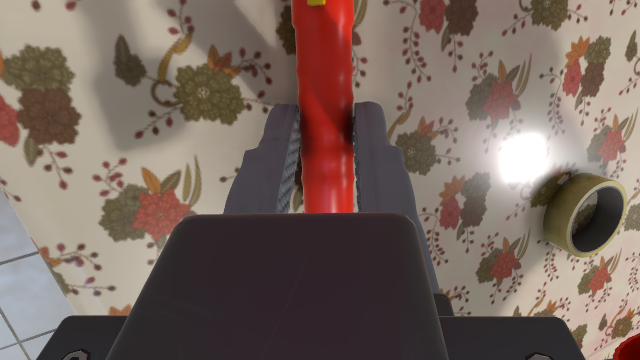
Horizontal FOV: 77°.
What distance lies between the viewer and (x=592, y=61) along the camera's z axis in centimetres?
24.6

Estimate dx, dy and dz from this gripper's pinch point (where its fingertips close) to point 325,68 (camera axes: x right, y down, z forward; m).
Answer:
(-0.001, -0.016, -0.020)

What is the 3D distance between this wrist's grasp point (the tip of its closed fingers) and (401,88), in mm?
58

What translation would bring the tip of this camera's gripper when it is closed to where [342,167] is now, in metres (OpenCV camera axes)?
(0.006, 0.019, -0.007)

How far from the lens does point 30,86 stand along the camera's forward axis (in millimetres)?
147

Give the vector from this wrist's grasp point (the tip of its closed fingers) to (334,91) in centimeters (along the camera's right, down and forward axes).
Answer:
(0.3, -0.9, -1.7)

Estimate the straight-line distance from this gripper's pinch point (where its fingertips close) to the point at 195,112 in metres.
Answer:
0.056

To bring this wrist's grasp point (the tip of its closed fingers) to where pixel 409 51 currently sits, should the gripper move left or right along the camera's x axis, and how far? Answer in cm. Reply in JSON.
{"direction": "right", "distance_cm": 4.2}

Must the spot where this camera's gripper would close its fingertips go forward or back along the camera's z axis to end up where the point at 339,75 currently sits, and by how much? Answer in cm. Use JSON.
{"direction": "back", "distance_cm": 1.8}

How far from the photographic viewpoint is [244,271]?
43mm

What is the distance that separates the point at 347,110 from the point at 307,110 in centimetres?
1.5

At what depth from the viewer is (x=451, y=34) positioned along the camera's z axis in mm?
204

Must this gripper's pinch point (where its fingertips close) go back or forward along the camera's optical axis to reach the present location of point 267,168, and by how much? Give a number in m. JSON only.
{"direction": "back", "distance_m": 0.046}

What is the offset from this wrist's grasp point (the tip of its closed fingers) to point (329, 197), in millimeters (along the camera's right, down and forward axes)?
(1, 31, -5)

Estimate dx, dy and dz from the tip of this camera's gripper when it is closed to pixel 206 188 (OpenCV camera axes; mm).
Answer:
(-55, 28, 16)

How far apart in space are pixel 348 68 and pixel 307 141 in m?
0.032

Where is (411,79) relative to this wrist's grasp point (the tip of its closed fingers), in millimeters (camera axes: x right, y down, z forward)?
(44, -27, 37)

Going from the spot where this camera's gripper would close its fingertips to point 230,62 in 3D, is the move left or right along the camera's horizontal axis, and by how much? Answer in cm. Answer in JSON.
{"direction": "left", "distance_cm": 4.1}

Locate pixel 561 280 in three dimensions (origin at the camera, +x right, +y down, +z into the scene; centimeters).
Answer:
(18.4, 7.7, 30.6)

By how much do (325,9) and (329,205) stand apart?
0.073 meters
